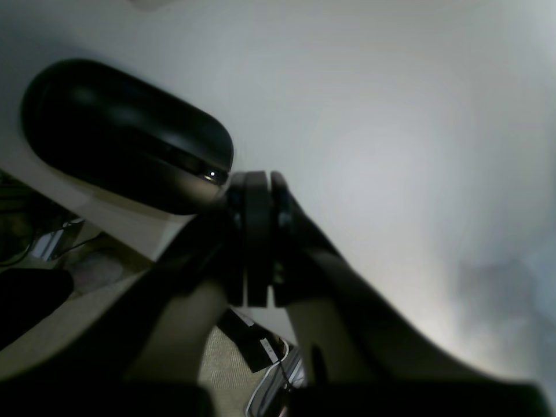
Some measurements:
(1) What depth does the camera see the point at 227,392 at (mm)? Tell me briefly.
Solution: About 952 millimetres.
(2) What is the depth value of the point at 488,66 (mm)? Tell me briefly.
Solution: About 233 millimetres from the camera.
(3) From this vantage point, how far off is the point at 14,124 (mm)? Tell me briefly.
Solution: Around 179 millimetres.
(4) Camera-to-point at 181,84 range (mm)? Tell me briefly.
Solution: 196 millimetres from the camera.
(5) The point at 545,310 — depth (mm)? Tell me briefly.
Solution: 251 millimetres.
